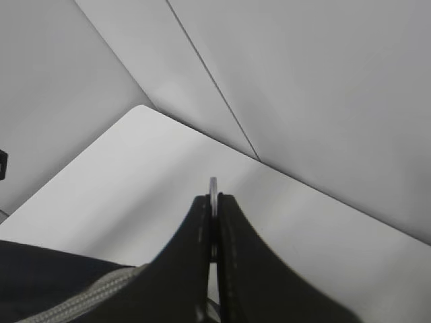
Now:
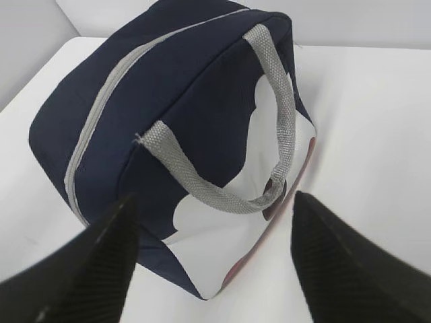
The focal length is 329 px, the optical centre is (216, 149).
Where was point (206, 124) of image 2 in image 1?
out of view
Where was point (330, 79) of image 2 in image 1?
out of view
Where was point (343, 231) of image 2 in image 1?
on the gripper
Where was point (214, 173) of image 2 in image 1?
out of view
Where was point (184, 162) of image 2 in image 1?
out of view
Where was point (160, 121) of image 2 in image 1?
out of view
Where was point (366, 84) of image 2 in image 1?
out of view
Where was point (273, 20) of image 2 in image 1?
out of view
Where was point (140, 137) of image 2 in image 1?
out of view
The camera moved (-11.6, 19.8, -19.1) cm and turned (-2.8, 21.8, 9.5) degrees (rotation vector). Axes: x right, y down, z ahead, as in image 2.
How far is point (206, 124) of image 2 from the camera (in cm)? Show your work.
Match in image 1: out of view, so can't triangulate
Estimated depth ≈ 23.7 cm
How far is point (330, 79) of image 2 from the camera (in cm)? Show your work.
Match in image 1: out of view, so can't triangulate
Estimated depth ≈ 46.8 cm
